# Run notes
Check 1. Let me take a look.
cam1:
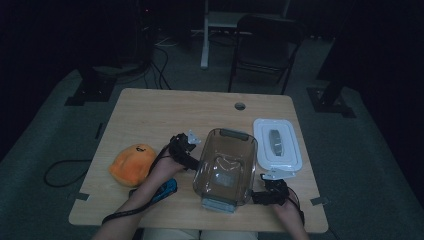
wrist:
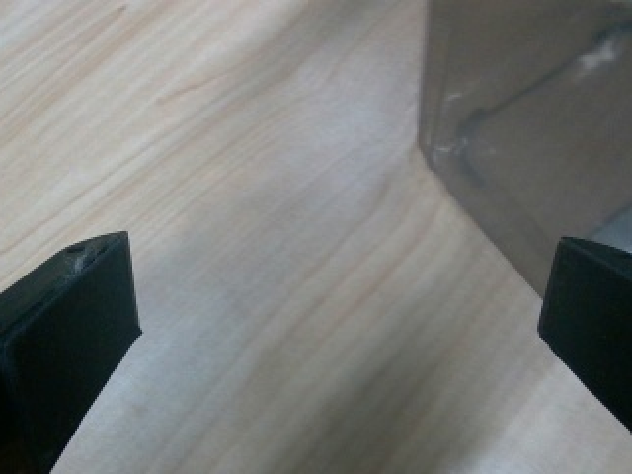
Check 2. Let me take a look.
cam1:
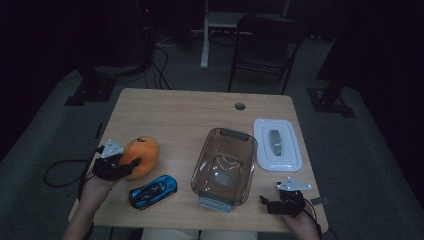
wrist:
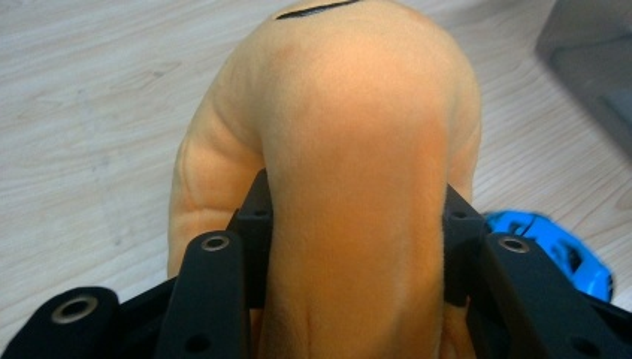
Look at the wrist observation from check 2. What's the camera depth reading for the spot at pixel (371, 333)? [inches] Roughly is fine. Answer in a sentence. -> The camera sees the spot at pixel (371, 333) at a depth of 3 in.
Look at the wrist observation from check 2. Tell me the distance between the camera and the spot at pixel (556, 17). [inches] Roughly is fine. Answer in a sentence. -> The range from the camera to the spot at pixel (556, 17) is 12 in.
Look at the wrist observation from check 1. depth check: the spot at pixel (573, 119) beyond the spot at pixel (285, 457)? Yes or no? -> Yes.
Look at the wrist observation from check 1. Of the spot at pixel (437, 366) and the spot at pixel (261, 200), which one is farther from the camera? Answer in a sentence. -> Of the spot at pixel (261, 200) and the spot at pixel (437, 366), the camera is farther from the spot at pixel (261, 200).
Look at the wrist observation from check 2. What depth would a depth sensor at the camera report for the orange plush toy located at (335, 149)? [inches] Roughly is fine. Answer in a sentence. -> Relative to the camera, the orange plush toy located at (335, 149) sits at a depth of 3 in.
